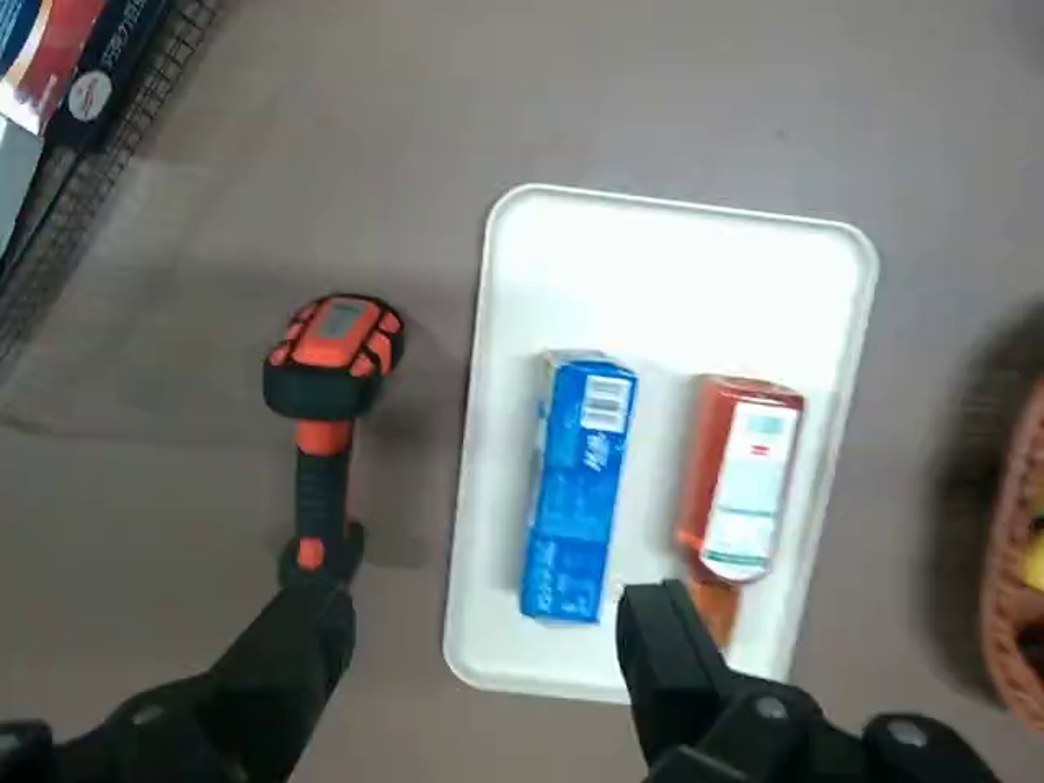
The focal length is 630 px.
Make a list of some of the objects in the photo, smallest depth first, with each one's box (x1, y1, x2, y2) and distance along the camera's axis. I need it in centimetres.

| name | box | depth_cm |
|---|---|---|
| orange black handheld scanner | [263, 294, 405, 584] | 36.2 |
| blue box | [520, 352, 638, 623] | 39.4 |
| orange bottle | [675, 375, 804, 644] | 39.5 |
| black wire basket | [0, 0, 222, 380] | 40.6 |
| white tray | [444, 186, 878, 701] | 43.6 |
| brown wicker basket | [980, 382, 1044, 731] | 46.8 |

